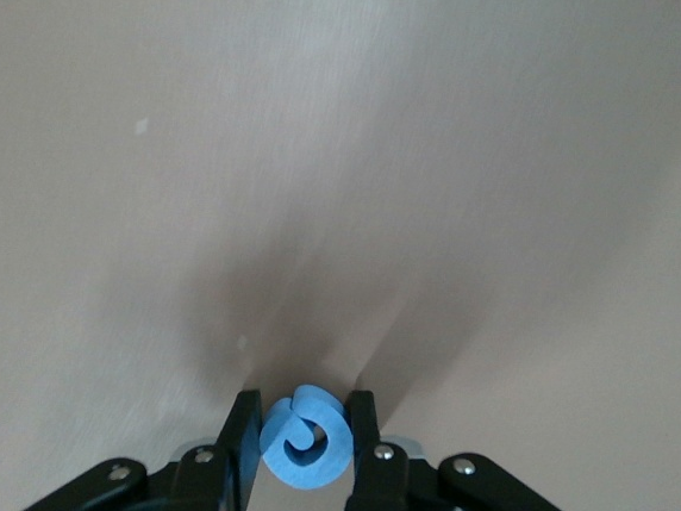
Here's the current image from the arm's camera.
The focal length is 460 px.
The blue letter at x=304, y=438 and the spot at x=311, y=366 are 2.3 cm apart.
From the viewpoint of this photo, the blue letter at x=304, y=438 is 14.9 cm away.
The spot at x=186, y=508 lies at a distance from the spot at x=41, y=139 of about 12.1 cm.
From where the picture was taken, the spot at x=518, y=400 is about 16.4 cm away.
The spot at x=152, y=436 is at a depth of 15.9 cm.
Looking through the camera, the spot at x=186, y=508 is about 9.0 cm away.
